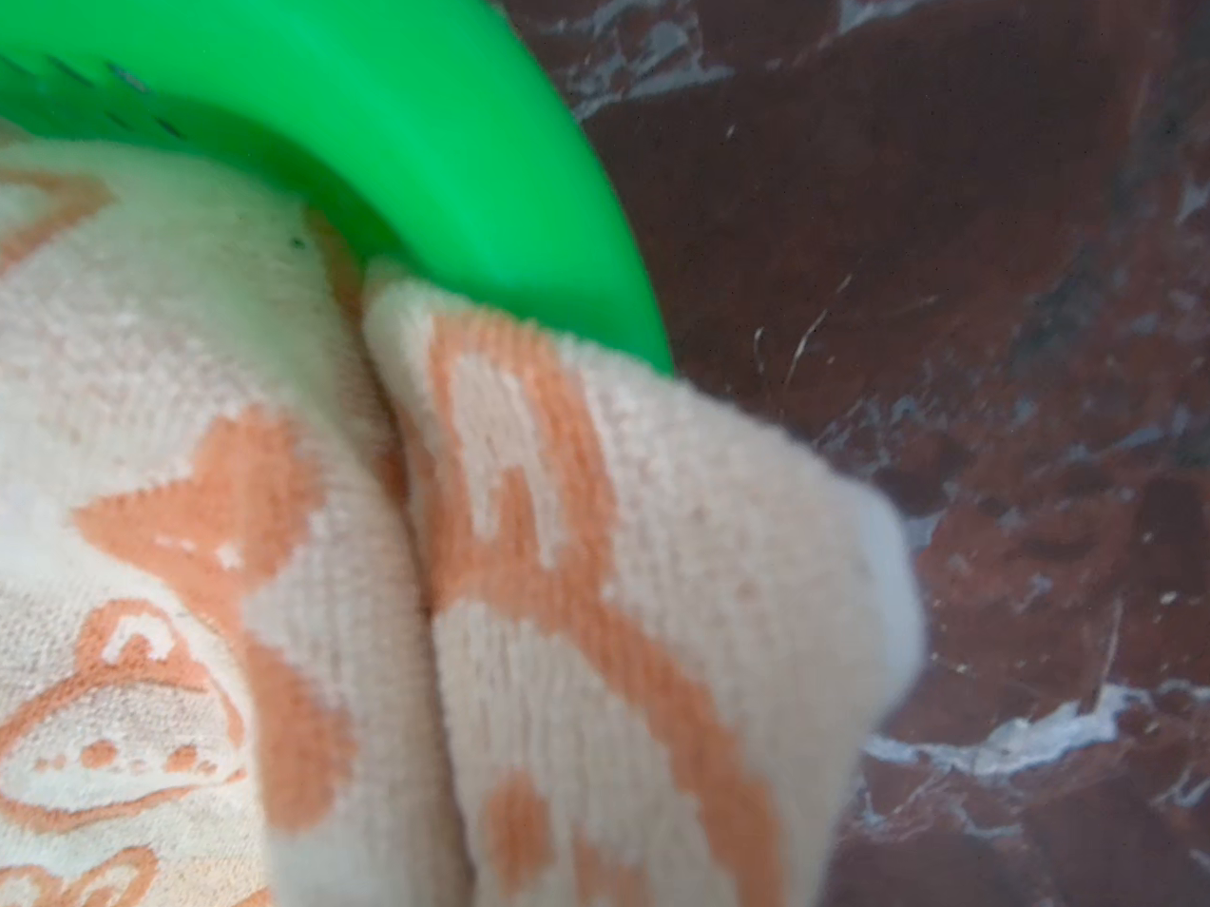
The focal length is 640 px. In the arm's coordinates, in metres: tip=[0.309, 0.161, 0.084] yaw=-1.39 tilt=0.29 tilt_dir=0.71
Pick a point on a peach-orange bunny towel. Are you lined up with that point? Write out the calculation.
Peach-orange bunny towel: at (206, 759)
Where the gripper would land: (565, 620)
Offset right in the picture: about -0.069 m
Offset up in the picture: about -0.011 m
Picture right, in the arm's axes = (cos(yaw), sin(yaw)) = (cos(-1.39), sin(-1.39)) = (0.180, -0.984)
Picture up, in the arm's axes = (-sin(yaw), cos(yaw)) = (0.984, 0.180)
Move = offset right * picture right + offset up * picture up = -0.069 * (0.180, -0.984) + (-0.011) * (0.984, 0.180) = (-0.023, 0.066) m
New position = tip + move = (0.309, 0.161) + (-0.023, 0.066) = (0.286, 0.227) m
Distance to move = sqrt((-0.023)^2 + 0.066^2) = 0.070 m
Lined up (within 0.02 m)? 0.070 >= 0.02, so no
